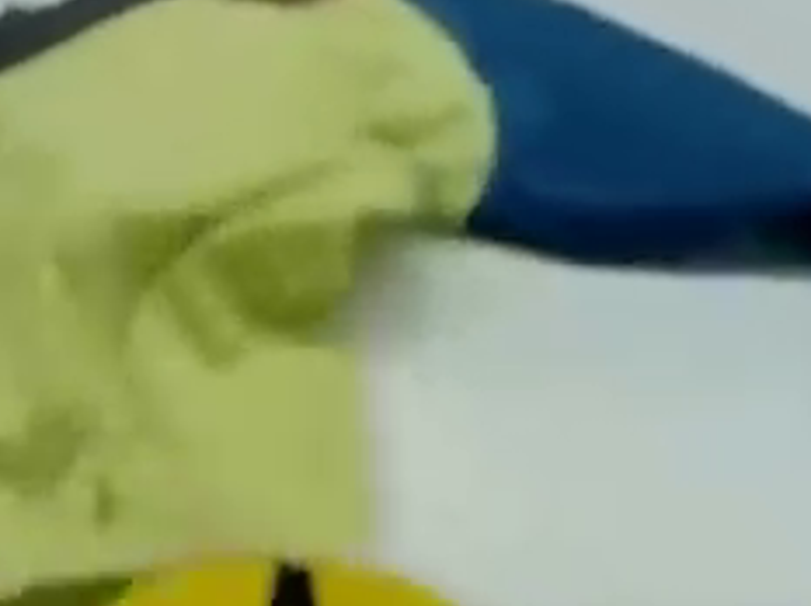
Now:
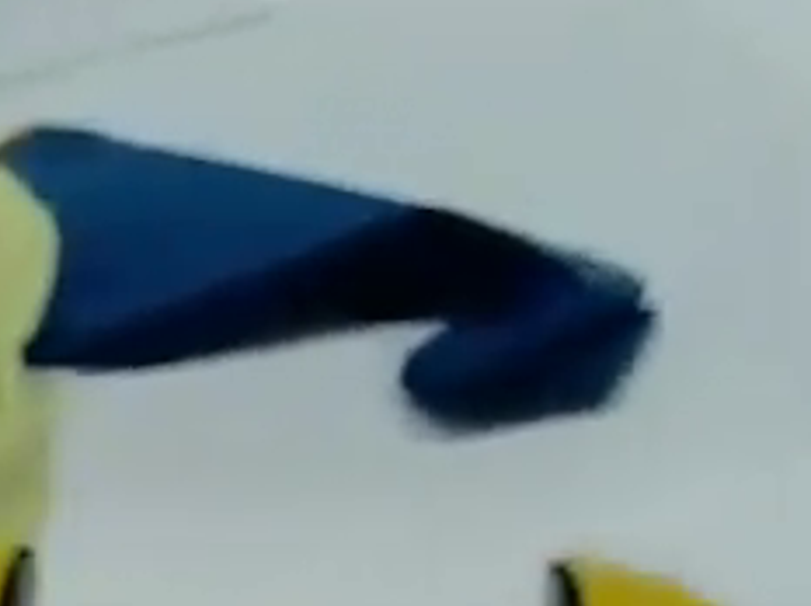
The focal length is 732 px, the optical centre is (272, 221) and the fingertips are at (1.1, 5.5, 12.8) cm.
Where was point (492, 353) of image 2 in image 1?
out of view
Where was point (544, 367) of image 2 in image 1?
out of view
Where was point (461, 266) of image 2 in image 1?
out of view
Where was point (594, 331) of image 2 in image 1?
out of view
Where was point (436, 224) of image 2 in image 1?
out of view
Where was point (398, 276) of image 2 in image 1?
out of view
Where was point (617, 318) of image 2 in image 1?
out of view
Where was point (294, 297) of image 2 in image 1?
[767, 226]
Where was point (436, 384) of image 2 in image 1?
out of view
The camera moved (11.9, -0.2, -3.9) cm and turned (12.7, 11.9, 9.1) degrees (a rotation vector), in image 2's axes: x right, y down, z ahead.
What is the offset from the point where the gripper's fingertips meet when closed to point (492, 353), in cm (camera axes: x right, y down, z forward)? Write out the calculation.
Match in image 1: out of view, so can't triangulate
Depth by eye ≈ 20.9 cm
Right of the camera ≈ 6.6 cm
Down from the camera ≈ 3.9 cm
From the fingertips = (right, down, depth) − fingertips = (6.6, 3.9, 20.9) − (1.1, 5.5, 12.8) = (5.5, -1.6, 8.1) cm
Between the fingers? no
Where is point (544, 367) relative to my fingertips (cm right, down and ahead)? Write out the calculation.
Match in image 1: out of view, so can't triangulate
Depth by eye ≈ 20.5 cm
Right of the camera ≈ 8.1 cm
Down from the camera ≈ 4.3 cm
From the fingertips = (right, down, depth) − fingertips = (8.1, 4.3, 20.5) − (1.1, 5.5, 12.8) = (7.0, -1.2, 7.7) cm
Between the fingers? no
